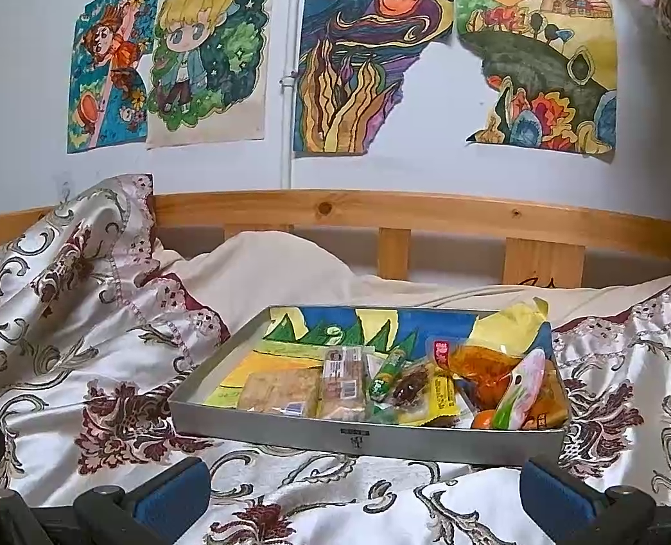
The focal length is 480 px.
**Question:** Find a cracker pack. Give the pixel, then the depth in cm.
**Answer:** (344,388), 42 cm

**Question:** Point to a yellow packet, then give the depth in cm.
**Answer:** (440,398), 39 cm

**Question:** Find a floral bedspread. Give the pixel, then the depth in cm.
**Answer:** (39,353), 50 cm

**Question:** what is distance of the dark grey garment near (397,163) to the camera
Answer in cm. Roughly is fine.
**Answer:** There isn't a dark grey garment in this view.

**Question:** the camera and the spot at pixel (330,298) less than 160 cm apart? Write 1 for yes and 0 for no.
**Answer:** 1

